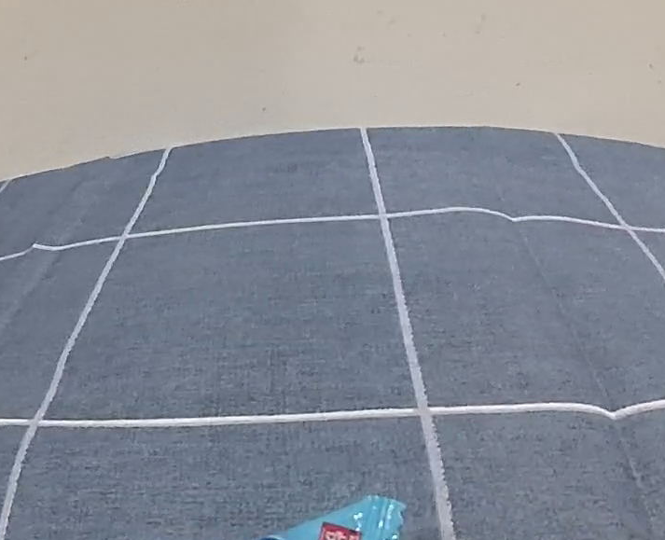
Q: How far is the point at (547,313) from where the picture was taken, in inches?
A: 8.1 in
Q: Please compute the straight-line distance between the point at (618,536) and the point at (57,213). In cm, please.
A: 32.0 cm
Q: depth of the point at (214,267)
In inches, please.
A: 9.5 in
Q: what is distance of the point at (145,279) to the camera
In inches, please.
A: 9.4 in
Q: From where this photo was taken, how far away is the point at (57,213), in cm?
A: 31.4 cm
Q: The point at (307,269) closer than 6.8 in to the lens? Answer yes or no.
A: no
